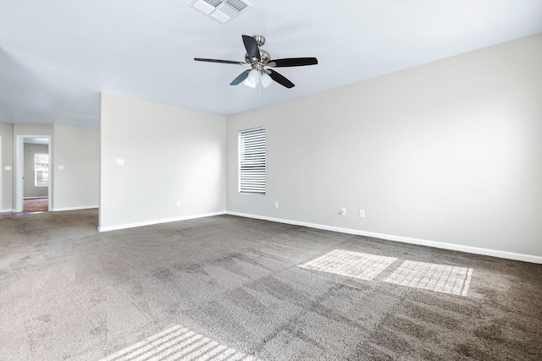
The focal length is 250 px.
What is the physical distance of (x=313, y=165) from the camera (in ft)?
15.8

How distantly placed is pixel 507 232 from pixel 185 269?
385 cm

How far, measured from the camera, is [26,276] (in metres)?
2.50

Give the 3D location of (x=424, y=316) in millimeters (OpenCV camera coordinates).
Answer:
(1119, 992, 1784)

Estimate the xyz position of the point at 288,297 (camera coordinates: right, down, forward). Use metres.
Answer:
(0.15, 0.99, 2.08)

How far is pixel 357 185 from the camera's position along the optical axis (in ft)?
13.9

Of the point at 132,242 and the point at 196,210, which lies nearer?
the point at 132,242

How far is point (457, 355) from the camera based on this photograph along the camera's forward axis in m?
1.39

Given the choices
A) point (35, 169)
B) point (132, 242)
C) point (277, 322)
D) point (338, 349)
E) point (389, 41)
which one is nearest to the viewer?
point (338, 349)

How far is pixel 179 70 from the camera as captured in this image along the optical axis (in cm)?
368

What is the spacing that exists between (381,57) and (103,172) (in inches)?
198

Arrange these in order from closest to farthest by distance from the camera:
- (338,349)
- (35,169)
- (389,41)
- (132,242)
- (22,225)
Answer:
(338,349)
(389,41)
(132,242)
(22,225)
(35,169)

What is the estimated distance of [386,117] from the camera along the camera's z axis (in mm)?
3908

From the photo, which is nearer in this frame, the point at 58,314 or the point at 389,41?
the point at 58,314

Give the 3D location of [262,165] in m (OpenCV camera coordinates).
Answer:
(-0.21, -0.36, 5.82)

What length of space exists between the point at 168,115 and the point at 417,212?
520 cm

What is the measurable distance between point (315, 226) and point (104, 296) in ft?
11.6

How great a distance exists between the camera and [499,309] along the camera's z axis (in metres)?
1.88

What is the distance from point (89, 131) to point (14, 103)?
261 cm

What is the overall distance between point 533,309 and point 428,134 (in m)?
2.34

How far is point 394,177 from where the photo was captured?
3832 mm

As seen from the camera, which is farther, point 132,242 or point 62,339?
point 132,242

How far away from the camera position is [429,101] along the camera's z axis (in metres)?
3.51
